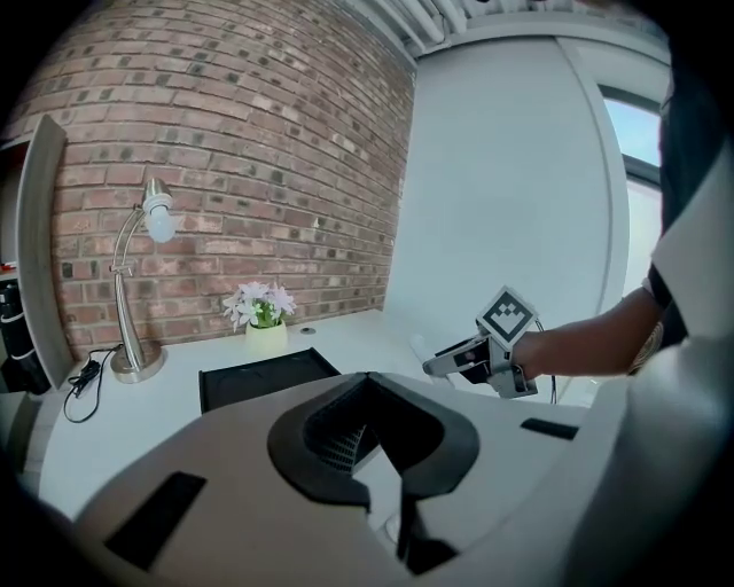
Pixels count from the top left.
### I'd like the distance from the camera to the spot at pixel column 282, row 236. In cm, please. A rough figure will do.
About 54 centimeters

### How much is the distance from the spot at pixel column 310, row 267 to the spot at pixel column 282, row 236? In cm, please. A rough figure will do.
About 16 centimeters

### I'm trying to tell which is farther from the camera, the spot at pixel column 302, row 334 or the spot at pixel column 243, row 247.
The spot at pixel column 302, row 334

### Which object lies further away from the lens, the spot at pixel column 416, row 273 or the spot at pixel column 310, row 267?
The spot at pixel column 416, row 273

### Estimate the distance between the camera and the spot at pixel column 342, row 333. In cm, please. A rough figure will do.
About 66 centimeters

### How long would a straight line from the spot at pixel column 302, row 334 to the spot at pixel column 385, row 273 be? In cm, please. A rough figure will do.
About 61 centimeters

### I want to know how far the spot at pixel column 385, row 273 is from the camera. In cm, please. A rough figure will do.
About 102 centimeters

